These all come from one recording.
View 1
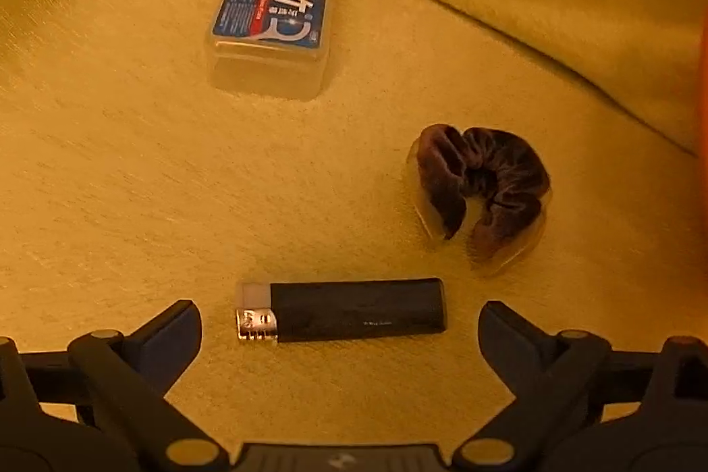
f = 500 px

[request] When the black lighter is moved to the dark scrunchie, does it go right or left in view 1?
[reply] Right
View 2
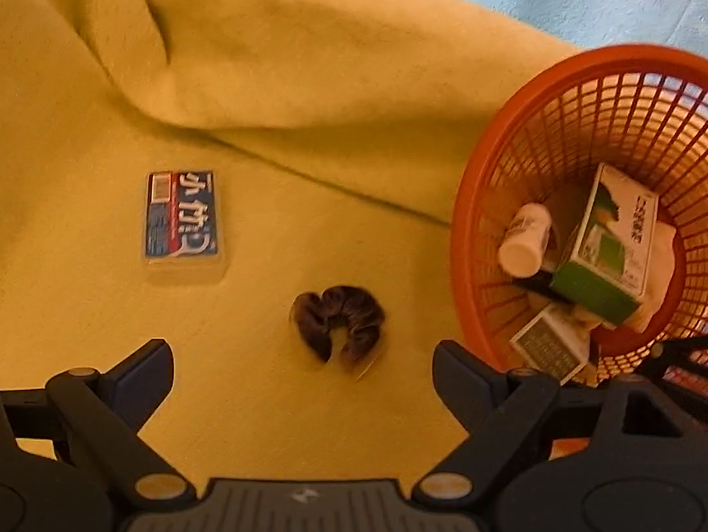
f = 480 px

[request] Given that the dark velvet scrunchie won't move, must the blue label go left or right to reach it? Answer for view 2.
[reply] Right
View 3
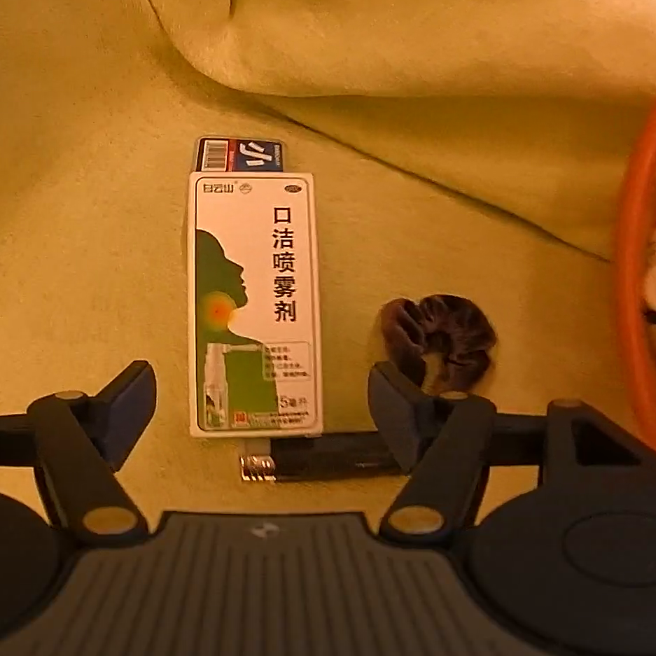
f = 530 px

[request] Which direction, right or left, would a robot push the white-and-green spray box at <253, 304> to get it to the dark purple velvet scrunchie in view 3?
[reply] Right
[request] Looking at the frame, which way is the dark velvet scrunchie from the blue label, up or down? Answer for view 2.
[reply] Down
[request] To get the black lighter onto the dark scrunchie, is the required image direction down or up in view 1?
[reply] Up
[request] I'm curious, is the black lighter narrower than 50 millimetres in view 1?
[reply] Yes
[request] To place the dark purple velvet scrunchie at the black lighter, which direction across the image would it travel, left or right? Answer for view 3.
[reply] Left
